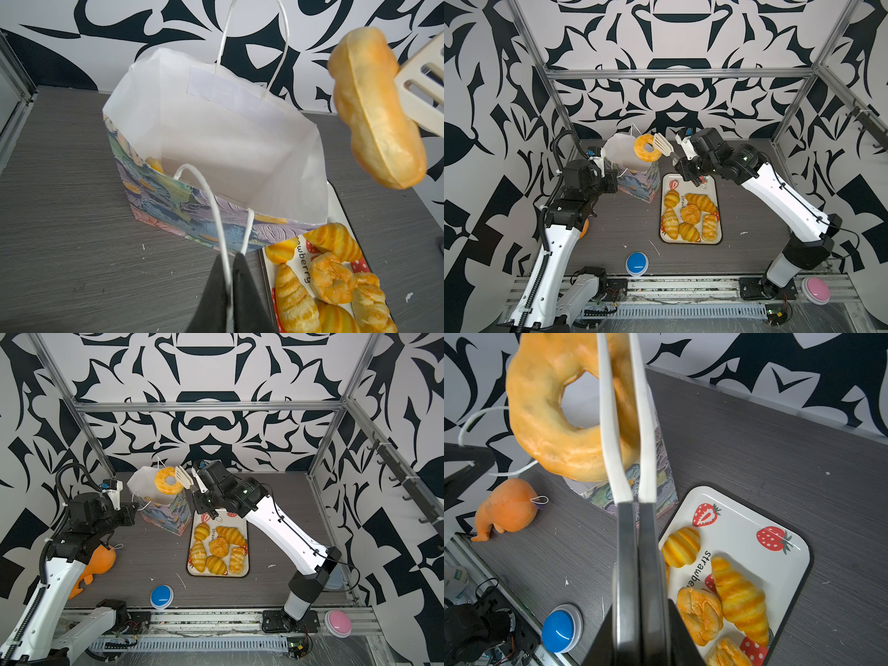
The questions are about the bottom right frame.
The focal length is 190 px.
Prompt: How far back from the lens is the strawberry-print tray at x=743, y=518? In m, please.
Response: 0.43 meters.

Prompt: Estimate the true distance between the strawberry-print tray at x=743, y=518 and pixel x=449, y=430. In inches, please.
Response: 28 inches.

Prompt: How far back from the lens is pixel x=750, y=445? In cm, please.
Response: 48 centimeters.

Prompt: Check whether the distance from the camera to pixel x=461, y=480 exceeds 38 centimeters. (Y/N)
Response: N.

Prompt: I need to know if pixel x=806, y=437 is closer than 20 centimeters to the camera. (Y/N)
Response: N.

